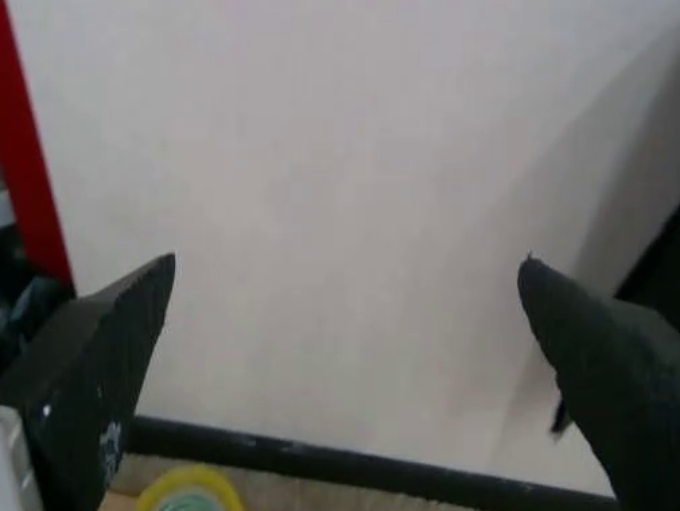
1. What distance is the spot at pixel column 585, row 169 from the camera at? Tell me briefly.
353mm from the camera.
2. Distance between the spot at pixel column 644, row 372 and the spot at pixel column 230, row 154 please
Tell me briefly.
roughly 316mm
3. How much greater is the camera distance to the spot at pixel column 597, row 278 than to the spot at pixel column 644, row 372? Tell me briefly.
Roughly 320mm farther from the camera.
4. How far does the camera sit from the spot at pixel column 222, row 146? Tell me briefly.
That's 352mm.
